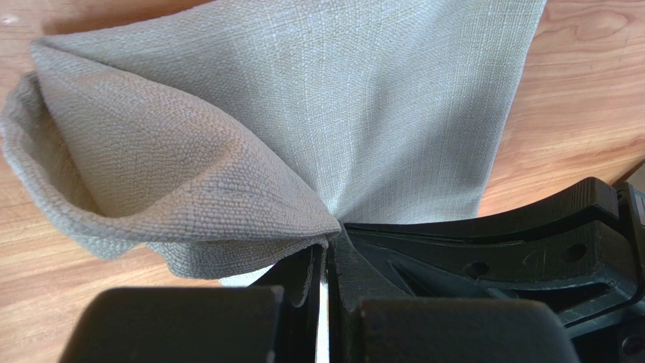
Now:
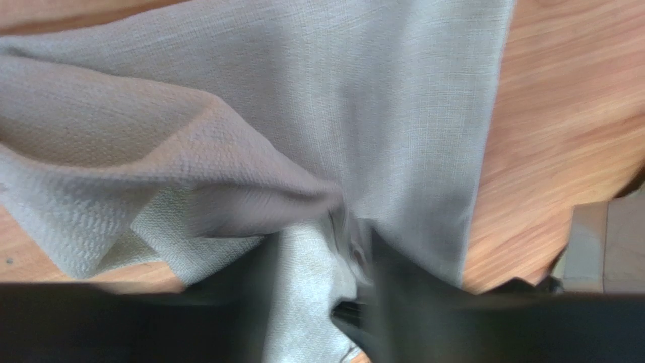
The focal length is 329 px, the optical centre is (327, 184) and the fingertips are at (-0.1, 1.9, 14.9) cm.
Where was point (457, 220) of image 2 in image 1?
[467, 199]
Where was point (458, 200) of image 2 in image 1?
[471, 182]
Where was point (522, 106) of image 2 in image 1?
[538, 122]
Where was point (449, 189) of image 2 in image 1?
[464, 171]
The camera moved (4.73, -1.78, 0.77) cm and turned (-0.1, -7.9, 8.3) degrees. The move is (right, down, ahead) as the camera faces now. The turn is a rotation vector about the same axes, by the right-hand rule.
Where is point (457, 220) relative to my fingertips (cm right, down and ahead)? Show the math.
In image 1: (467, 199)
Lens distortion: small
Corrected for the turn = (467, 199) rotated by (0.1, 7.9, -8.3) degrees = (525, 174)
Shift in x = 525 - 457 = 68 px
Pixels from centre = 525 - 327 = 198 px
Depth = (focal length * move right - pixels from centre * move ahead) / shift = (329 * 4.73 - 198 * 0.77) / 68 = (1556.17 - 152.46) / 68 = 1403.71 / 68 = 20.6 cm
Right of the camera = (x - centre x) * depth / focal length = (457 - 327) * 20.6 / 329 = 8.1 cm
Down from the camera = (y - centre y) * depth / focal length = (220 - 184) * 20.6 / 329 = 2.3 cm
From the fingertips = (right, down, depth) - fingertips = (8.1, 2.3, 20.6) - (-0.1, 1.9, 14.9) = (8.2, 0.4, 5.7) cm
Would the fingertips close on that exact spot? no
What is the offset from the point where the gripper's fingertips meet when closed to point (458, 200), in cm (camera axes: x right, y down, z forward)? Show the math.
In image 1: (471, 182)
Lens distortion: small
Corrected for the turn = (471, 182) rotated by (0.1, 7.9, -8.3) degrees = (527, 155)
Shift in x = 527 - 458 = 69 px
Pixels from centre = 527 - 327 = 200 px
Depth = (focal length * move right - pixels from centre * move ahead) / shift = (329 * 4.73 - 200 * 0.77) / 69 = (1556.17 - 154) / 69 = 1402.17 / 69 = 20.3 cm
Right of the camera = (x - centre x) * depth / focal length = (458 - 327) * 20.3 / 329 = 8.1 cm
Down from the camera = (y - centre y) * depth / focal length = (200 - 184) * 20.3 / 329 = 1.0 cm
From the fingertips = (right, down, depth) - fingertips = (8.1, 1.0, 20.3) - (-0.1, 1.9, 14.9) = (8.2, -0.9, 5.4) cm
Would the fingertips close on that exact spot? no
